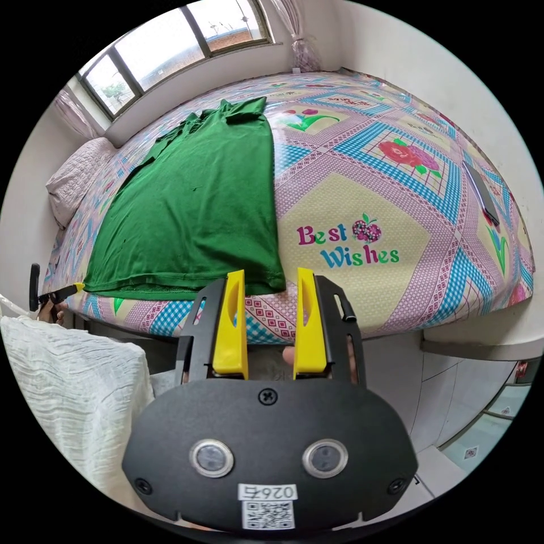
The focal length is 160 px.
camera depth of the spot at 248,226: 21.5 cm
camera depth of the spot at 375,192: 19.6 cm
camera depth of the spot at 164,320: 20.9 cm
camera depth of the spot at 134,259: 25.7 cm
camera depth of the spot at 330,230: 19.9 cm
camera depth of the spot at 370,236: 18.7 cm
